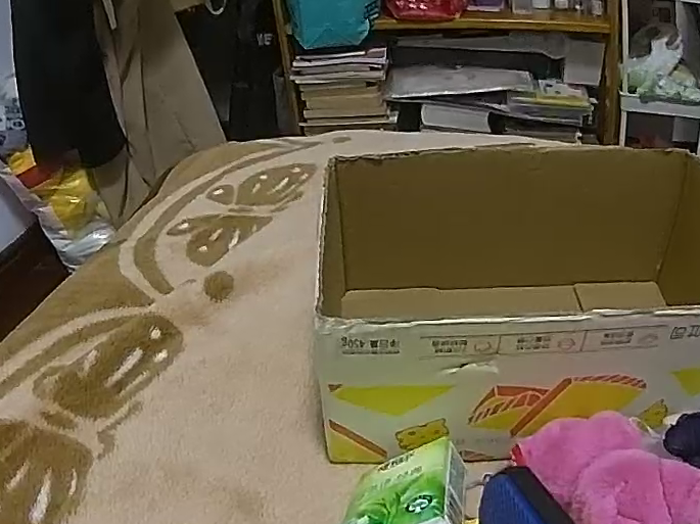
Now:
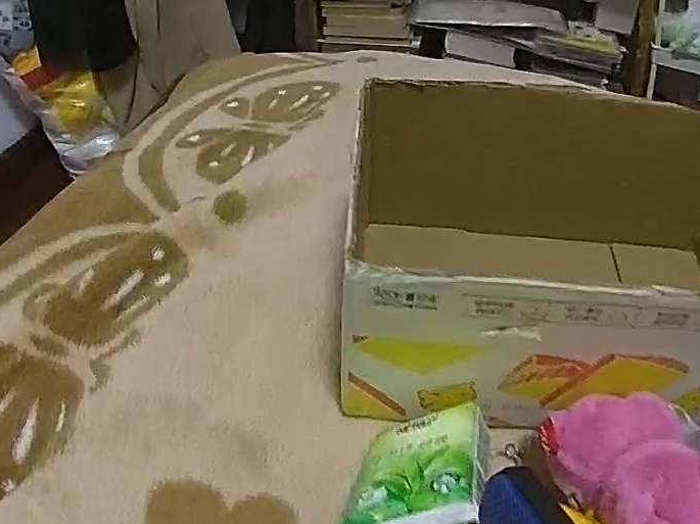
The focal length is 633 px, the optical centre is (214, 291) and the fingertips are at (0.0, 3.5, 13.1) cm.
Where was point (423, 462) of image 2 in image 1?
[399, 491]
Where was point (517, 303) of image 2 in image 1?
[471, 340]
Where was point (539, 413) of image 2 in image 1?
[509, 442]
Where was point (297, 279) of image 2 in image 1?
[284, 348]
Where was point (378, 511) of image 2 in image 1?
out of view
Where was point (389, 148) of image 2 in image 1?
[356, 218]
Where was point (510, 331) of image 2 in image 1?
[469, 367]
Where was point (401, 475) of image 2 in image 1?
[380, 504]
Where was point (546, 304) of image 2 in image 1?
[497, 338]
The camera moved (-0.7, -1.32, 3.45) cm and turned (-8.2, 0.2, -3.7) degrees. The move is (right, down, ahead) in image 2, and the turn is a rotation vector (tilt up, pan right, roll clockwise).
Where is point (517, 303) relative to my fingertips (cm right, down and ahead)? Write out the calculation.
Same point in image 1: (471, 340)
Lens distortion: too large to triangulate
Depth by eye ≈ 22.3 cm
Right of the camera ≈ 11.6 cm
Down from the camera ≈ 0.5 cm
Offset = (right, down, depth) − fingertips = (11.6, 0.5, 22.3) − (0.0, 3.5, 13.1) = (11.6, -3.0, 9.2) cm
Would the fingertips close on that exact spot? no
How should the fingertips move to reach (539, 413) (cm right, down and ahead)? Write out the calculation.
Same point in image 1: (509, 442)
Lens distortion: too large to triangulate
Depth by eye ≈ 27.6 cm
Right of the camera ≈ 15.9 cm
Down from the camera ≈ 6.0 cm
Offset = (right, down, depth) − fingertips = (15.9, 6.0, 27.6) − (0.0, 3.5, 13.1) = (15.9, 2.5, 14.5) cm
Would the fingertips close on that exact spot? no
